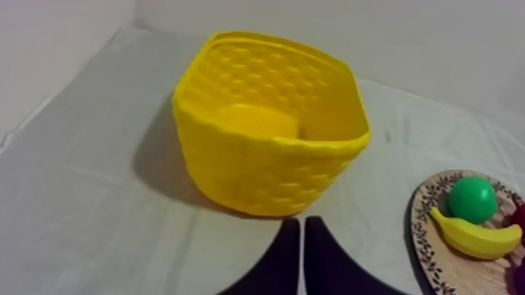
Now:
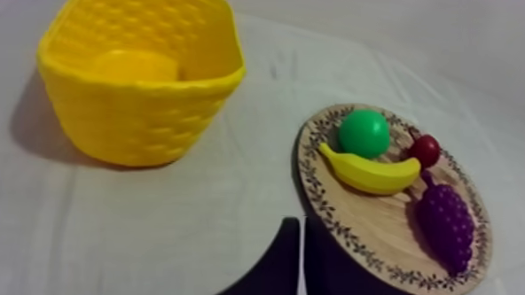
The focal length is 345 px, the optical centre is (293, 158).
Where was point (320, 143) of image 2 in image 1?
[431, 207]
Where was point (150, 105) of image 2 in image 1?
[283, 160]
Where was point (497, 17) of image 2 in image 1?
out of view
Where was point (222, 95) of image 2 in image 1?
[349, 156]
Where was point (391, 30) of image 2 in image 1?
[495, 96]
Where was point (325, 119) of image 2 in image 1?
[437, 184]
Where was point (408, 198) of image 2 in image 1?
[508, 264]
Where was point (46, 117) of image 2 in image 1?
[169, 159]
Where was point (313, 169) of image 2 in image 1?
[424, 232]
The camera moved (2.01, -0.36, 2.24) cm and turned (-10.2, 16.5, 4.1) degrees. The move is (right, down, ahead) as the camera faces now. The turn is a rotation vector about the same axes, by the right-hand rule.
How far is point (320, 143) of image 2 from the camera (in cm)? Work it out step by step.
Match in image 1: (431, 207)
Lens distortion: too large to triangulate
Depth by eye: about 43.7 cm
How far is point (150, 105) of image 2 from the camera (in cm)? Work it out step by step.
Match in image 1: (283, 160)
Lens distortion: too large to triangulate
Depth by eye: about 24.7 cm
